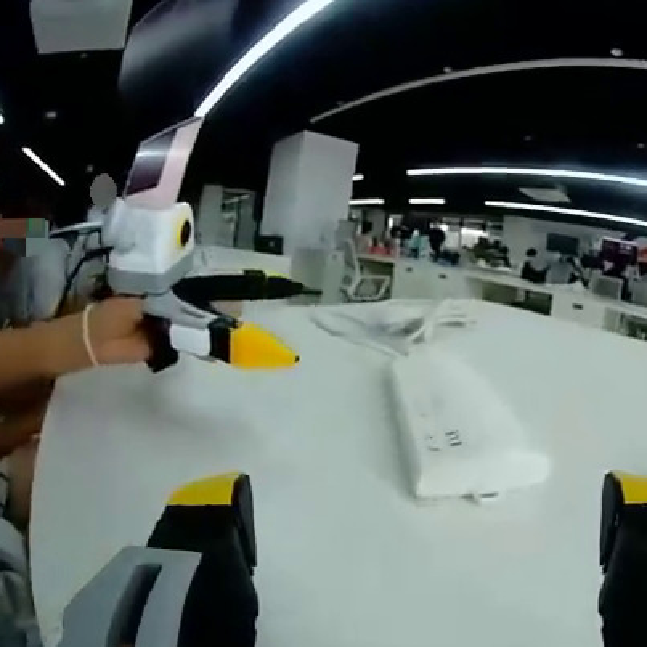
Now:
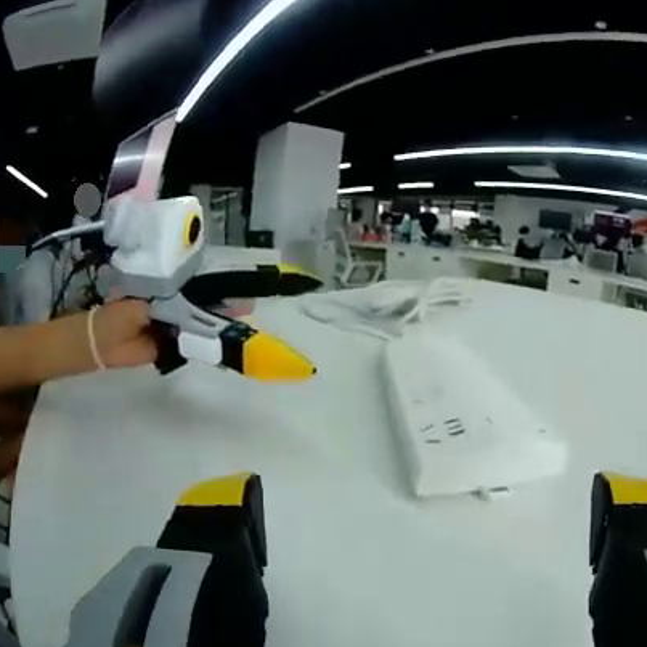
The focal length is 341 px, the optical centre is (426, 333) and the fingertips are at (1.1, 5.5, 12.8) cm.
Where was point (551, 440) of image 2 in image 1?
[540, 453]
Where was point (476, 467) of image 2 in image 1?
[471, 475]
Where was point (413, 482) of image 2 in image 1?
[413, 487]
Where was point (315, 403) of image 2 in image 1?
[320, 410]
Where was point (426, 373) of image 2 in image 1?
[429, 388]
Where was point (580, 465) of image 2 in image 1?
[566, 476]
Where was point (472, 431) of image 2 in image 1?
[469, 441]
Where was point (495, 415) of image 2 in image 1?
[490, 428]
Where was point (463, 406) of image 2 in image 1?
[461, 419]
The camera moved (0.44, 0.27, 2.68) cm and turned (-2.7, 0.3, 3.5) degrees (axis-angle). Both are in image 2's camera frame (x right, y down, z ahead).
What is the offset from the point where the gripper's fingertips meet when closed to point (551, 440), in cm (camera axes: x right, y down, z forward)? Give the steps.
Same point in image 1: (540, 453)
Lens distortion: too large to triangulate
Estimated depth ≈ 18.8 cm
Right of the camera ≈ 7.5 cm
Down from the camera ≈ 6.4 cm
Offset = (right, down, depth) - fingertips = (7.5, 6.4, 18.8) - (1.1, 5.5, 12.8) = (6.4, 0.9, 6.0) cm
Between the fingers? no
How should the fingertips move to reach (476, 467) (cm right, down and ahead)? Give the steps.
Same point in image 1: (471, 475)
Lens distortion: small
Corrected for the turn = (471, 475) rotated by (2.7, -0.3, -3.5) degrees = (476, 454)
Disparity in y = 454 - 467 = -13 px
Pixels from centre = 454 - 333 = 121 px
Depth = (focal length · move down - pixels from centre · move ahead) / disparity = (341 · 0.27 - 121 · 2.68) / (-13) = (92.07 - 324.28) / (-13) = -232.21 / (-13) = 17.9 cm
Right of the camera ≈ 2.7 cm
Down from the camera ≈ 7.5 cm
Offset = (right, down, depth) - fingertips = (2.7, 7.5, 17.9) - (1.1, 5.5, 12.8) = (1.6, 2.0, 5.1) cm
Between the fingers? no
